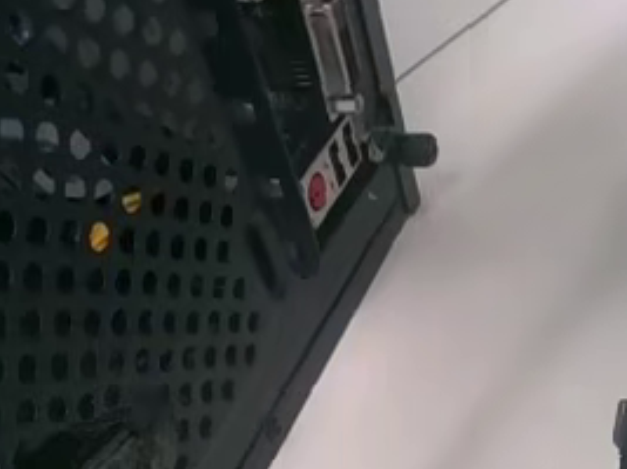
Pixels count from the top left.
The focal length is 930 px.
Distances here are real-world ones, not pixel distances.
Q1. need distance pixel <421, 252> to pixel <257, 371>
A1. 7.7 centimetres

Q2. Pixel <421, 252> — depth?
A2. 26.6 centimetres

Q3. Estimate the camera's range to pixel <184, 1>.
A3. 17.1 centimetres

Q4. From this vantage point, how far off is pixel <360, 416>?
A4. 22.4 centimetres

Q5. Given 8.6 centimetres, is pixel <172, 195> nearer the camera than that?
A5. no

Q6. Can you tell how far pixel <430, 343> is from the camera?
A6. 23.8 centimetres

